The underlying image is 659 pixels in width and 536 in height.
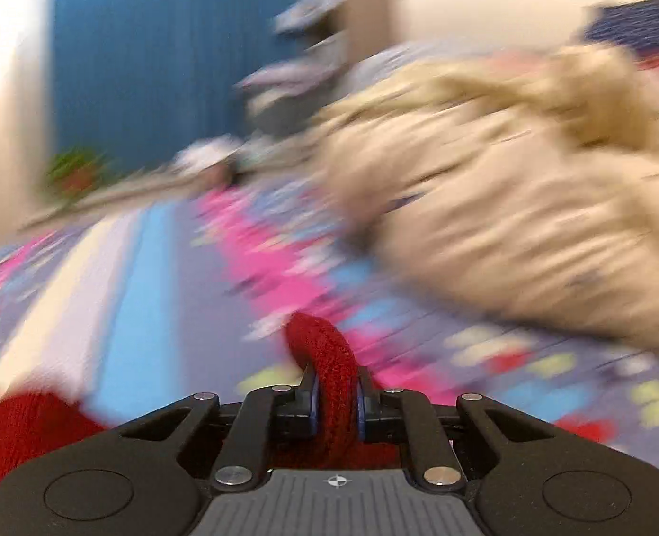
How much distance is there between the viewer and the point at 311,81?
1.763m

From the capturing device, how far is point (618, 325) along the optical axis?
0.290 metres

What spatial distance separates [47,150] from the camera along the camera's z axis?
1.655m

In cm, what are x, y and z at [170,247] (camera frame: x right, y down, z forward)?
(-34.8, -4.9, 72.7)

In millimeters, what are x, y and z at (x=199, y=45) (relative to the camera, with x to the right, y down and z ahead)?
(-854, -1469, 1893)

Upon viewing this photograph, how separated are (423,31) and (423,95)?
5.670 feet

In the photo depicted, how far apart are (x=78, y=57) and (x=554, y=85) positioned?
2.592m

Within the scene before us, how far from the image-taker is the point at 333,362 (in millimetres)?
132

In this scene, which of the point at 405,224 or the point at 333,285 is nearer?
the point at 405,224

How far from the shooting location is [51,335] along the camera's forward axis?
389mm

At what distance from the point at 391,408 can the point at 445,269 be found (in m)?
0.337

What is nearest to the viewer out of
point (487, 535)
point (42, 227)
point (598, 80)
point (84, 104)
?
point (487, 535)

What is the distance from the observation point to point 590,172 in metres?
0.331

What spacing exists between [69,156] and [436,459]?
2.149 metres

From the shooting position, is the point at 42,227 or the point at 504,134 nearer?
the point at 504,134

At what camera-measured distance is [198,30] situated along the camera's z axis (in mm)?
1849

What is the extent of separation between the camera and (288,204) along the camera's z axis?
1006mm

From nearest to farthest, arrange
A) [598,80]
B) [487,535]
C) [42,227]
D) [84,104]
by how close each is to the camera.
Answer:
1. [487,535]
2. [598,80]
3. [42,227]
4. [84,104]

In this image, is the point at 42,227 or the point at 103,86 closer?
the point at 42,227

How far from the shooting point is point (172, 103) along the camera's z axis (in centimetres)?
197.6

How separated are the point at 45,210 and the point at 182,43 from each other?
1338mm

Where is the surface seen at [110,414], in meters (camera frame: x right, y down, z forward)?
(-0.202, 0.130, 0.260)

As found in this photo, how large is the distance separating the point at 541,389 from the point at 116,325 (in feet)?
1.658
